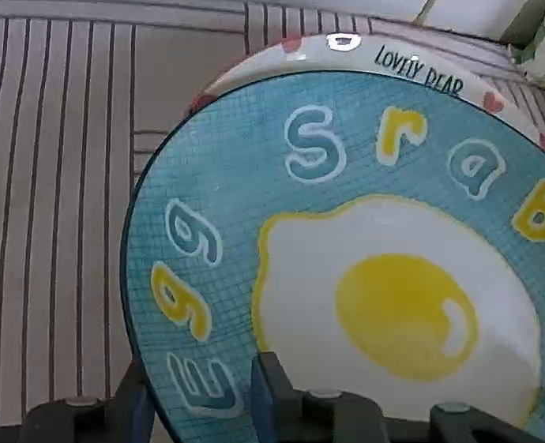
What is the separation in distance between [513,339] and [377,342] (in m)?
0.06

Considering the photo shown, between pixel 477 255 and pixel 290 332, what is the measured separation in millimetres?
84

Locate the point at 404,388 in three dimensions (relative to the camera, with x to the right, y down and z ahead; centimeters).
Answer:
(4.3, 5.3, 18.2)

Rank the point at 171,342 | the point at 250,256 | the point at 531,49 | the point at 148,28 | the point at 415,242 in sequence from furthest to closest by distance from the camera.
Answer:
the point at 531,49 > the point at 148,28 > the point at 415,242 > the point at 250,256 > the point at 171,342

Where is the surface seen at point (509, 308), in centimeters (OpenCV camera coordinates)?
(9.0, 3.2, 20.9)

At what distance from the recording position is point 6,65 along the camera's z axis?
24.6 centimetres

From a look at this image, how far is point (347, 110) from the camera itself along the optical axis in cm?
22.3

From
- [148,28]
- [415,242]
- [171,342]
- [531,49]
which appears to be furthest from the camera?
[531,49]

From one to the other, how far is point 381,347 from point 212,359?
0.199ft

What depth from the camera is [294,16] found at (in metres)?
0.31

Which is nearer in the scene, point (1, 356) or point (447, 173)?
point (1, 356)

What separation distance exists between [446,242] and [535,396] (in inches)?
2.63

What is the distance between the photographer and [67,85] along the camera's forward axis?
0.25 metres

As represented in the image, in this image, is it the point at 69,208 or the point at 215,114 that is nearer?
the point at 215,114

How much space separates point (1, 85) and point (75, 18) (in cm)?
5.3

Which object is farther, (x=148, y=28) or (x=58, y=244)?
(x=148, y=28)

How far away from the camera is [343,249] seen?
0.20 m

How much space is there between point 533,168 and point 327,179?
0.288 ft

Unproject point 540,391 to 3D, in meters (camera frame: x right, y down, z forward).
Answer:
(0.098, 0.059, 0.191)

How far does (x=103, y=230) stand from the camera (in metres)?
0.23

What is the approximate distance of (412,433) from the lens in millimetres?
95

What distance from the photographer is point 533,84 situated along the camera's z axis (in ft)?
1.15

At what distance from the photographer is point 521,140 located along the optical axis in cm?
22.6
